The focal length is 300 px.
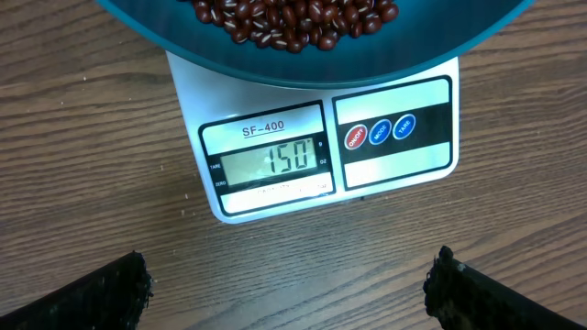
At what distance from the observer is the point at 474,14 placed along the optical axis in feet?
0.306

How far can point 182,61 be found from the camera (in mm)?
153

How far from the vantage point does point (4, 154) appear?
0.569ft

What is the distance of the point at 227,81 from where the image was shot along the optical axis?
156mm

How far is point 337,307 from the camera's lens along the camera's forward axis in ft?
0.700

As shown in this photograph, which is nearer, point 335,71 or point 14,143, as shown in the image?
point 335,71

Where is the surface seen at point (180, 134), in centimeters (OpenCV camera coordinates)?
(-7.0, -1.9, 18.0)

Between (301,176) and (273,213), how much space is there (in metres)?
0.028

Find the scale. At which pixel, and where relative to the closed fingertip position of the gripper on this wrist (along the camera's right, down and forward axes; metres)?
(274,198), offset (-0.011, -0.014, 0.083)

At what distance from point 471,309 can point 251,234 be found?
0.141 metres

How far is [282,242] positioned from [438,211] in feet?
0.360

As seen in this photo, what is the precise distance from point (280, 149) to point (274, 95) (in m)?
0.030

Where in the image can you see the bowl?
(303, 71)

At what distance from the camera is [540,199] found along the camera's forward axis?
210mm

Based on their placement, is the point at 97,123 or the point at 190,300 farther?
the point at 190,300

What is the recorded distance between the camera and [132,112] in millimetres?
175

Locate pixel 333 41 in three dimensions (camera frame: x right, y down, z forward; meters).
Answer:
(0.017, -0.055, 0.132)

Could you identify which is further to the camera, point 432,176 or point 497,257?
point 497,257

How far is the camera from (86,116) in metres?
0.174
